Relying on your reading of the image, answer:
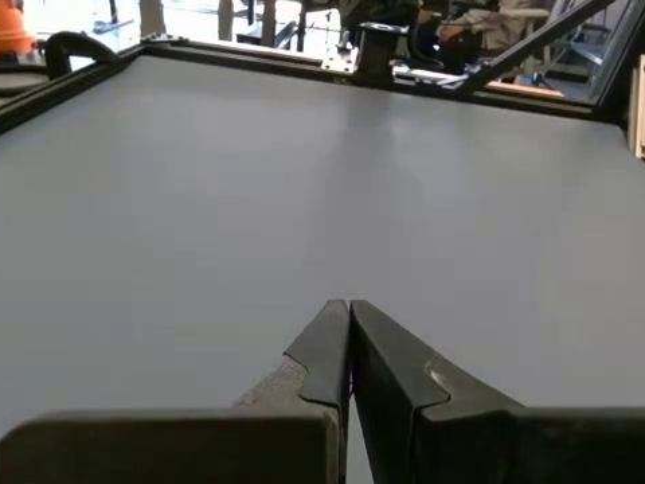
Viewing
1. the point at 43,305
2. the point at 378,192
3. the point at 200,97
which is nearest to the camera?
the point at 43,305

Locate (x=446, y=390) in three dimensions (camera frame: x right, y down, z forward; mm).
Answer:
(18, 21, 63)

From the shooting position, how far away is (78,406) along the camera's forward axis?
0.20 metres

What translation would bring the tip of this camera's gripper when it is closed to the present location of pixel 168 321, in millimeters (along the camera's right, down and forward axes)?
(-98, 27, 145)

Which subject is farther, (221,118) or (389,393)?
(221,118)

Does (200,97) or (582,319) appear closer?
(582,319)

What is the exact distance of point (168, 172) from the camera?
413 millimetres

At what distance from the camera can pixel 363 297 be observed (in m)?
0.30

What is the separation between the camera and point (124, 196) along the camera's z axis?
1.197 ft

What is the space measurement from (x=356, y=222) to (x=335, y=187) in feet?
0.21

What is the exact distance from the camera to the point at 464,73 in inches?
28.91

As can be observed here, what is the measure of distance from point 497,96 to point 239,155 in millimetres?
477

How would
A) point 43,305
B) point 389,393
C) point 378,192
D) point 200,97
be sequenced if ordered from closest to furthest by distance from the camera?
point 389,393
point 43,305
point 378,192
point 200,97

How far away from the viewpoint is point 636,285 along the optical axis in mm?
364

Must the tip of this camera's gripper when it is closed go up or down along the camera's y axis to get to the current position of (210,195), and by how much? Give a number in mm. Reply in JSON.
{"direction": "up", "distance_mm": 62}

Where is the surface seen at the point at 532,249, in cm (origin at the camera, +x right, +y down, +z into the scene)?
(18.6, 0.7, 39.1)

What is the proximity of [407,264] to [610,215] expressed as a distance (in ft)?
0.92

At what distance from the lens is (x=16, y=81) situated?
11.190 feet

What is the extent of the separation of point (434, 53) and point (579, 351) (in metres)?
0.57

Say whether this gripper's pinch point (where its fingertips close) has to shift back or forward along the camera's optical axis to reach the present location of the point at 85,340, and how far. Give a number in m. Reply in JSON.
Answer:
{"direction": "forward", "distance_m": 0.124}

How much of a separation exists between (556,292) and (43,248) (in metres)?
0.38

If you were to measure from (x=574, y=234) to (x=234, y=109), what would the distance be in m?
0.43

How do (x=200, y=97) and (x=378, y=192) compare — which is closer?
(x=378, y=192)

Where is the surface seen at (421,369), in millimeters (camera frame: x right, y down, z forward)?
(16, 20, 70)

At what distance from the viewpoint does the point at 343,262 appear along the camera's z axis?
1.092 feet

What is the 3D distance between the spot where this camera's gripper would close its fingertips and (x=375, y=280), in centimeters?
21.4

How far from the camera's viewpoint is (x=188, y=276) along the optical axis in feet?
0.96
